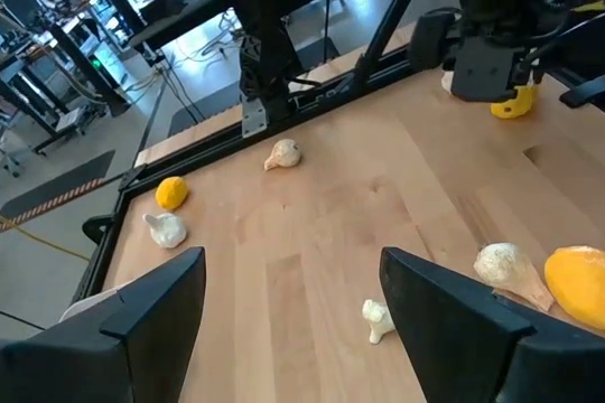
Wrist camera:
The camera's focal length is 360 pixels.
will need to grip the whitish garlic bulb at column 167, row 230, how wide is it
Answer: About 5.0cm
